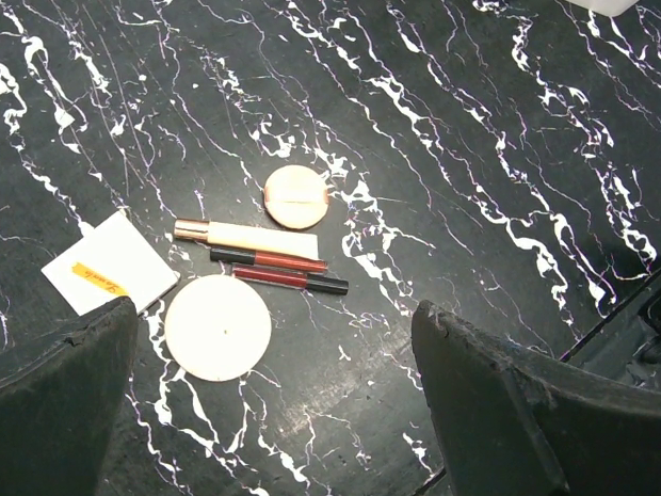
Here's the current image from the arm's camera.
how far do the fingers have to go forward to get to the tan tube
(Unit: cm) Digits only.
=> 18.2
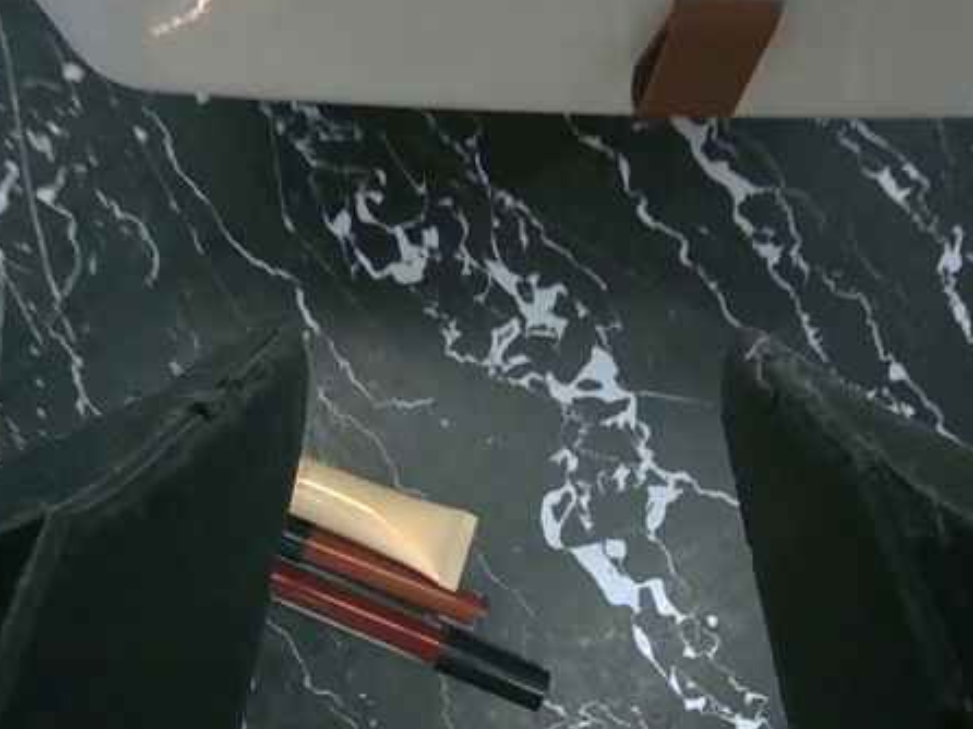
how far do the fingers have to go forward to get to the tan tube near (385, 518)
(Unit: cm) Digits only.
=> 4.8
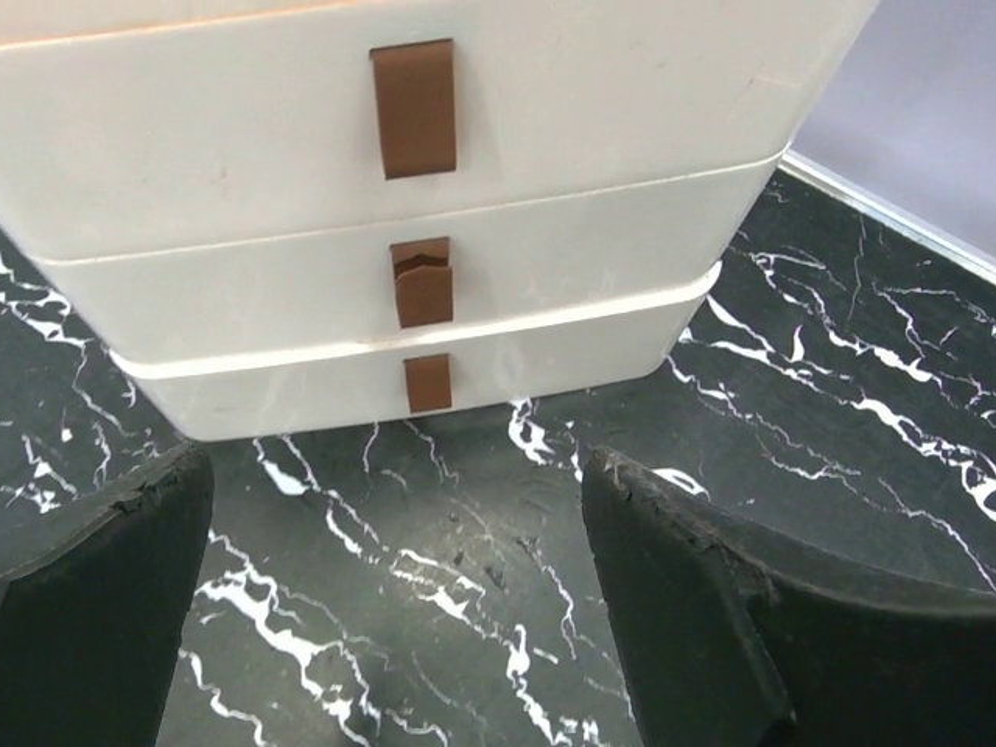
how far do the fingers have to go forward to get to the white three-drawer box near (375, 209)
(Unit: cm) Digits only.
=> 9.4
